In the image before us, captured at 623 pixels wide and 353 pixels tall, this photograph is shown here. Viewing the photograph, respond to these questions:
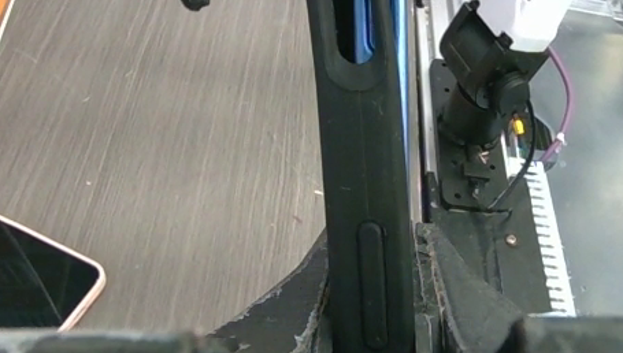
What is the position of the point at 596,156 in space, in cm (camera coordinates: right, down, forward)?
(31.3, -2.1, 61.2)

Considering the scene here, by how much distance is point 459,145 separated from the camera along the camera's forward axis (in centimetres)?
58.3

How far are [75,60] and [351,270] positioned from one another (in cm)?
58.8

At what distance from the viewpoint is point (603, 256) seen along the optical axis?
0.537 metres

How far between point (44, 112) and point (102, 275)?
182 mm

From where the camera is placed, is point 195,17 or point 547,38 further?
point 195,17

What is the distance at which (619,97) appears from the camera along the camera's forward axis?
2.208 feet

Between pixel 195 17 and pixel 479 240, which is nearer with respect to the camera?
pixel 479 240

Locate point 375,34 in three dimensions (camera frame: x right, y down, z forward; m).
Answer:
(0.009, -0.019, 0.079)

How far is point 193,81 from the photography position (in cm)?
61.2

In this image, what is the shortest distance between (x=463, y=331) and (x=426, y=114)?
55.1 centimetres

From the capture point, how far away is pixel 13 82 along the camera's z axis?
583 millimetres

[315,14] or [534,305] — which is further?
[534,305]

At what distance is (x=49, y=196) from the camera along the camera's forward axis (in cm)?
51.9

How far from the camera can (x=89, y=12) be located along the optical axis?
651 millimetres

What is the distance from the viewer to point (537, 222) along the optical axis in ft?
1.815

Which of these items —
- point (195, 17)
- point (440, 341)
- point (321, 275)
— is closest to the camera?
point (440, 341)

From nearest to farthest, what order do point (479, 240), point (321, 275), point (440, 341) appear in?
point (440, 341), point (321, 275), point (479, 240)

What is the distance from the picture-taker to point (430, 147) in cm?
59.0

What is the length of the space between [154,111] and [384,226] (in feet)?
1.736

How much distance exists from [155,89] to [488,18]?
324mm

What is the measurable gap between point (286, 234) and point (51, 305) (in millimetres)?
182

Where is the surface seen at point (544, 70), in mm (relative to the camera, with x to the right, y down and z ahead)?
(284, -129, 686)
